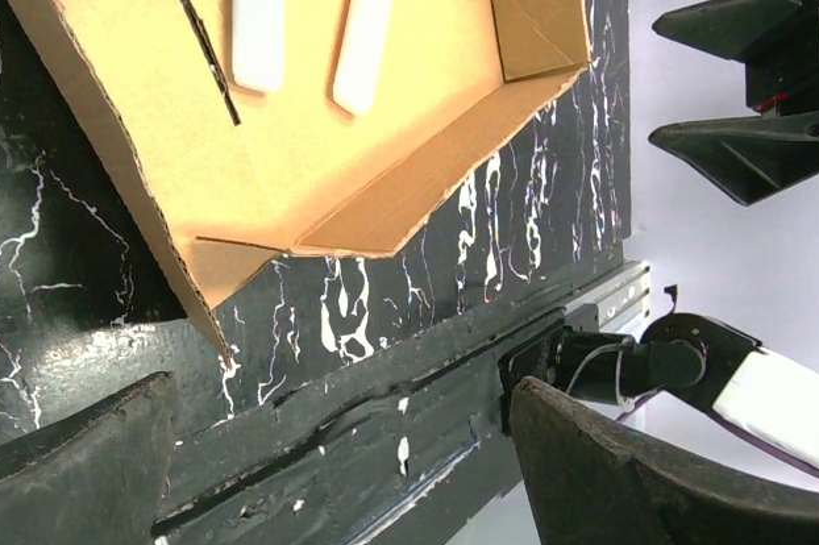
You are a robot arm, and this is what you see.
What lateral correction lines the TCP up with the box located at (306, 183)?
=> 2.0 cm to the left.
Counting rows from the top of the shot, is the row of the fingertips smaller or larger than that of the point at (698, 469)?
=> Smaller.
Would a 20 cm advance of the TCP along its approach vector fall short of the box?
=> Nope.
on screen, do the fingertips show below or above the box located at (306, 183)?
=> Below.
